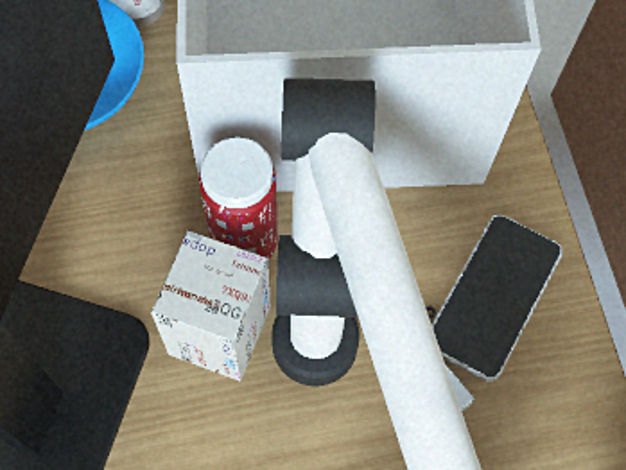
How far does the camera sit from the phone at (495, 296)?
85.9 centimeters.
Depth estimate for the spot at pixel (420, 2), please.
98.3 centimeters.
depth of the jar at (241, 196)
73.8 centimeters.
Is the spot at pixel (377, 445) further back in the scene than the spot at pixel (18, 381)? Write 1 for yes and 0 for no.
1
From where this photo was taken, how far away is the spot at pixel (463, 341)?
84.2 centimeters.
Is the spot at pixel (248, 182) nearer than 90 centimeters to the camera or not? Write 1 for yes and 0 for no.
1
